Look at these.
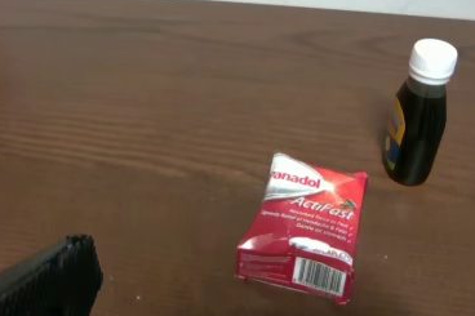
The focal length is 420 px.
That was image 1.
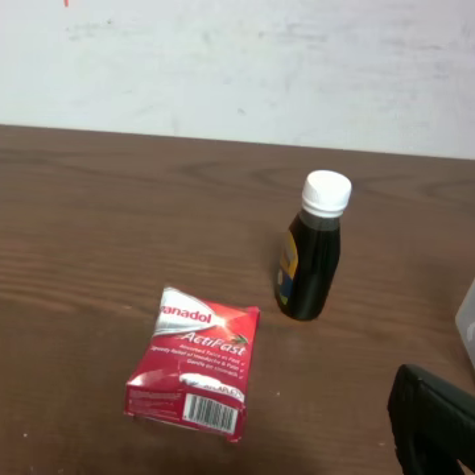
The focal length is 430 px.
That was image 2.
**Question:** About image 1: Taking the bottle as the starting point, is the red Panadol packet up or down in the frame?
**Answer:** Down

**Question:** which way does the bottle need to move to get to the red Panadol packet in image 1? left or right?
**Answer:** Left

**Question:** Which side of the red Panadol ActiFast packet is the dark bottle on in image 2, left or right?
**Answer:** Right

